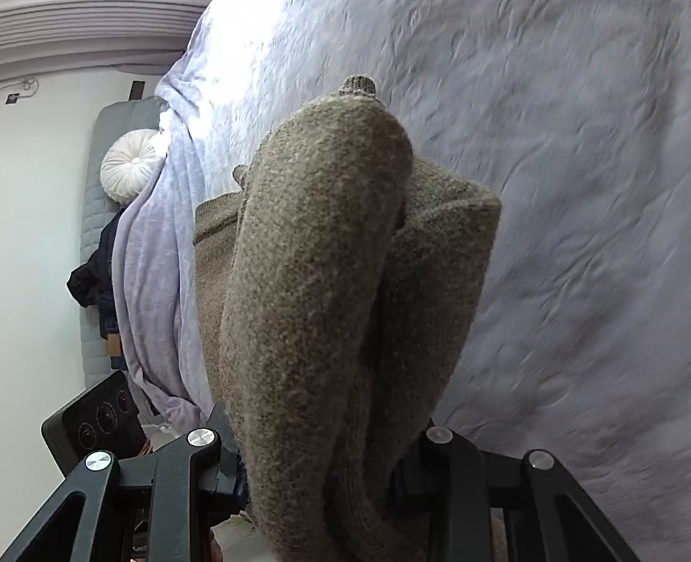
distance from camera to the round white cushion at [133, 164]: 125.8 cm
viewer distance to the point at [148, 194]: 114.1 cm
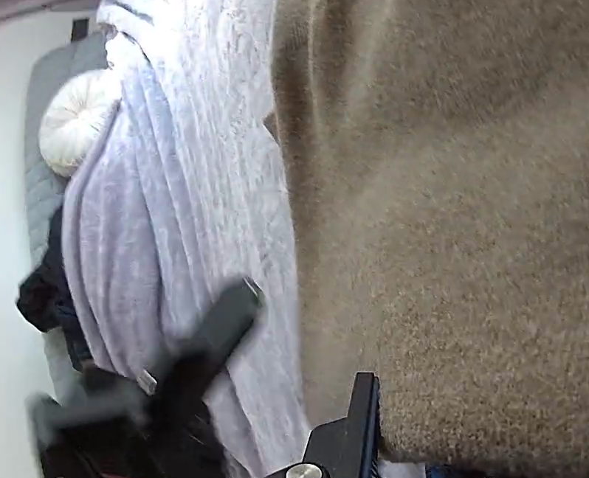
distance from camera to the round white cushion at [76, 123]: 126.5 cm
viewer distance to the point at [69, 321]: 108.8 cm
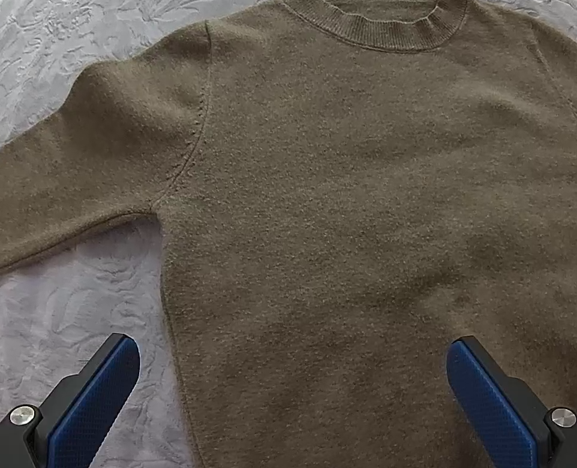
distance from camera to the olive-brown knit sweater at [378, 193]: 26.2 cm
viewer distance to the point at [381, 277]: 24.9 cm
